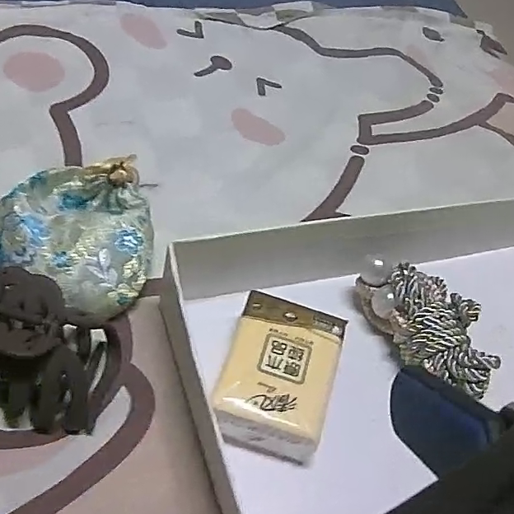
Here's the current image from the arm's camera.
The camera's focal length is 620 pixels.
Copying the photo's arrangement of the yellow tissue pack located at <276, 387> and the floral brocade pouch located at <71, 245> onto a shelf, which side would the yellow tissue pack located at <276, 387> occupy, right or left?
right
If the wrist camera were rolled a full turn about its viewing axis before the shot, which side of the floral brocade pouch located at <71, 245> would the yellow tissue pack located at <276, 387> appear on, right or left?
right
